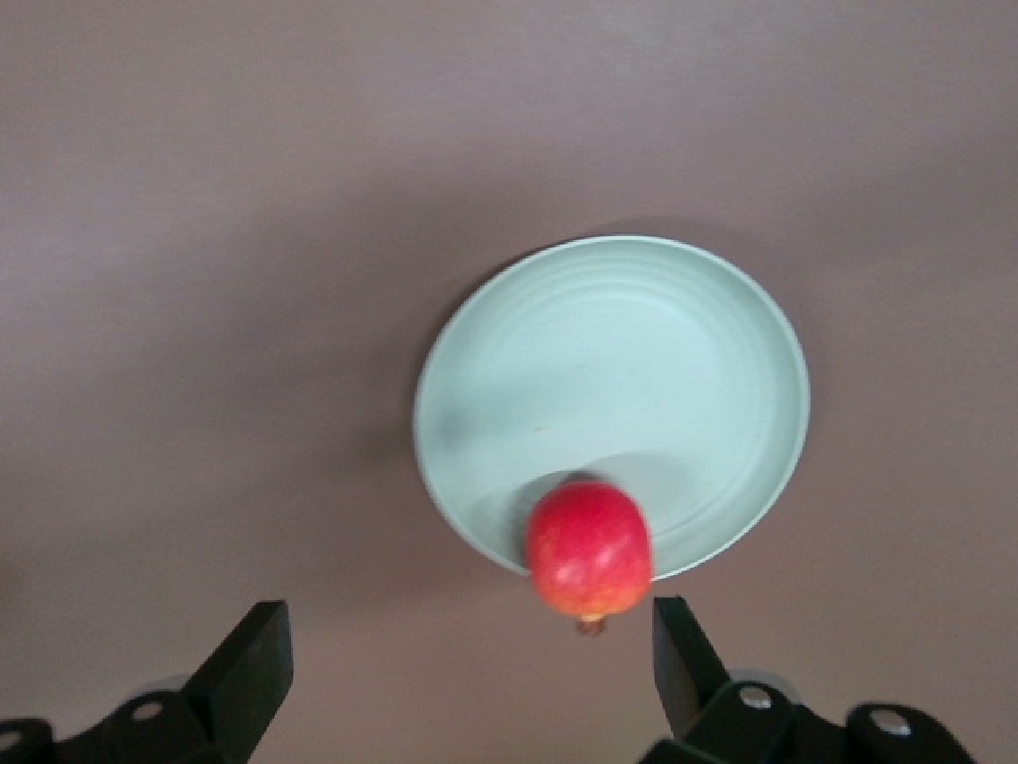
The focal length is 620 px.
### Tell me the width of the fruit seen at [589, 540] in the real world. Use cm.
8.2 centimeters.

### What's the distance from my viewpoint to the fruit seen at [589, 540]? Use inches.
13.7 inches.

